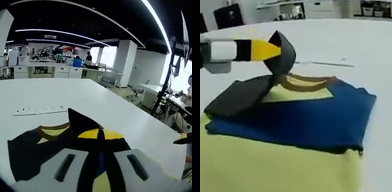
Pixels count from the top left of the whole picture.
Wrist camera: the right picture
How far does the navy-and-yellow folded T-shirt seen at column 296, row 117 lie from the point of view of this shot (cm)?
34.9 centimetres

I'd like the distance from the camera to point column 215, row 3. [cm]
260.1 centimetres

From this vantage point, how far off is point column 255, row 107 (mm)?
396 millimetres

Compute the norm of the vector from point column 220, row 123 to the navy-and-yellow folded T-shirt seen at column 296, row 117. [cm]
15.3 centimetres

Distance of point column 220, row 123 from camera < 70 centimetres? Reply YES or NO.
YES

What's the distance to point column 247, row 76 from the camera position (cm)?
54.9 centimetres

